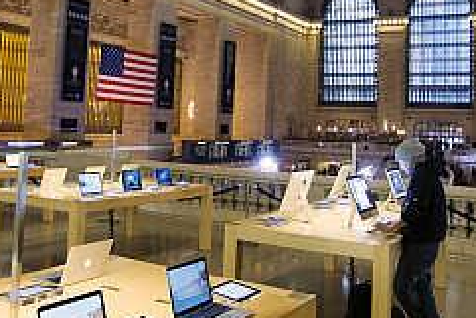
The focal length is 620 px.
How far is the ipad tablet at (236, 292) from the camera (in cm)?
350.6
